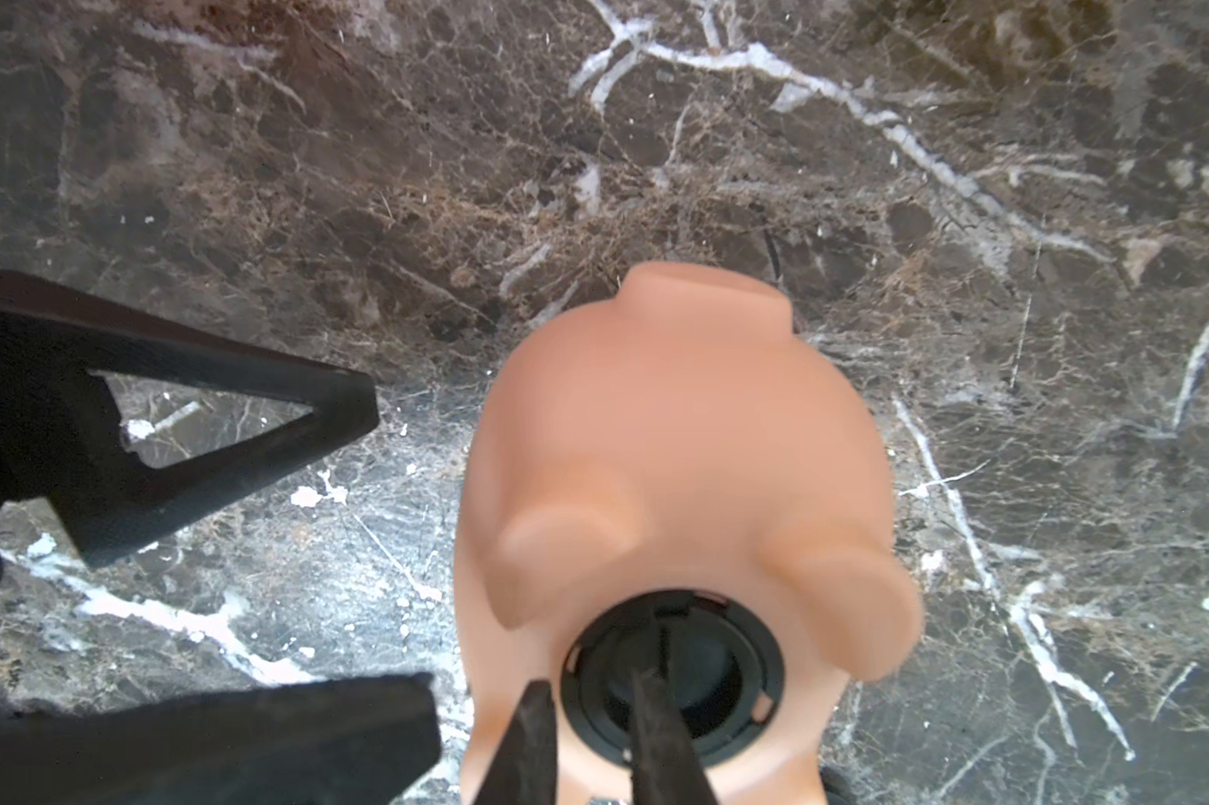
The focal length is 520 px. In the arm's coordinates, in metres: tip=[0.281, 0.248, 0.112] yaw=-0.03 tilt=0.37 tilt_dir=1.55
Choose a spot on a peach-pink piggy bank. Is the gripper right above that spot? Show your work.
Peach-pink piggy bank: pixel (672, 463)
Where the gripper would land: (597, 686)
Gap right in the image ≈ 0.013 m
Gap up in the image ≈ 0.042 m
Image right, in the arm's axes = (cos(yaw), sin(yaw)) = (cos(-0.03), sin(-0.03)) = (1.000, -0.030)
Image up, in the arm's axes = (-sin(yaw), cos(yaw)) = (0.030, 1.000)
Move = gap right × image right + gap up × image up = 0.013 × (1.000, -0.030) + 0.042 × (0.030, 1.000) = (0.014, 0.042) m
Target = tip + move = (0.281, 0.248) + (0.014, 0.042) = (0.295, 0.290) m
Distance to move = √(0.014² + 0.042²) = 0.044 m
Lined up (within 0.02 m)? 0.044 ≥ 0.02, so no
